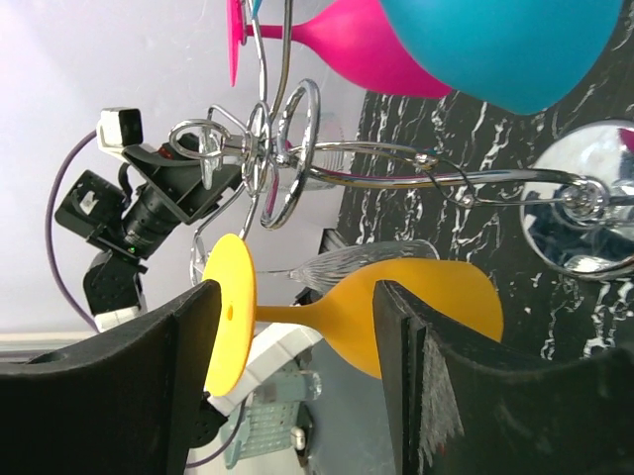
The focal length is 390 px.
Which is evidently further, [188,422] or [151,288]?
[151,288]

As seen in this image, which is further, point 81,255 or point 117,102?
point 81,255

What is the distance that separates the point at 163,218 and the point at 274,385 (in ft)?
1.793

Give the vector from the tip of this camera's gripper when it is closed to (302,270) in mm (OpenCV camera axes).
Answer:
(-4, 6, 158)

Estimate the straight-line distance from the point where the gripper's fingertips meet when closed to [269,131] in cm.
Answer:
10.1

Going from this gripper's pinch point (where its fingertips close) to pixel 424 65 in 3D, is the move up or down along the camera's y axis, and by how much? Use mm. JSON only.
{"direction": "up", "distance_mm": 113}

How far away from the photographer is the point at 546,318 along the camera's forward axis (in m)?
0.394

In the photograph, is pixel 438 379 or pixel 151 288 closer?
pixel 438 379

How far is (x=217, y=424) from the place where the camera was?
0.567 m

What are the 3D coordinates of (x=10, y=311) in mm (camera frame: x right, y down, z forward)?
(-616, 140, 772)

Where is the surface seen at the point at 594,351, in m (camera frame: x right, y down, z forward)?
(0.251, 0.100, 0.348)

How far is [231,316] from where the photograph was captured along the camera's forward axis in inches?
6.91

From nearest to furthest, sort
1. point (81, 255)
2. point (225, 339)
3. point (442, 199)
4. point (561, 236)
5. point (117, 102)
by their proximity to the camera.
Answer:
point (225, 339), point (561, 236), point (442, 199), point (117, 102), point (81, 255)

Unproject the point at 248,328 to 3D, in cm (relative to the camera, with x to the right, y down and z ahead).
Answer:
(-2.8, 3.5, 15.7)

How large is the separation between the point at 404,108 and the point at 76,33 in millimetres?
556

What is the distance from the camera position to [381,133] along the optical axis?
72.5 centimetres

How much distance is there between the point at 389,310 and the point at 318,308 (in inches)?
3.47

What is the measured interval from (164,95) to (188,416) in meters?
0.718

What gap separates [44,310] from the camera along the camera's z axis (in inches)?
31.18

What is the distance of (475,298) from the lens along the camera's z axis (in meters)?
0.216

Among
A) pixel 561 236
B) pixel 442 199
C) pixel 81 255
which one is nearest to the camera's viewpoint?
pixel 561 236

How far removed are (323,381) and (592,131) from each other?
0.733m

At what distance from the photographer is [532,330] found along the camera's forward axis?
16.07 inches

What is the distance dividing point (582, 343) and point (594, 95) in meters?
0.234

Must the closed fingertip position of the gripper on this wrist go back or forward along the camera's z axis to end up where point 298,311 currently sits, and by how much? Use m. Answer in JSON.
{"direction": "forward", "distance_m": 0.055}

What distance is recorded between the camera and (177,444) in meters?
0.103

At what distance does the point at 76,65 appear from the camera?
65.0 centimetres
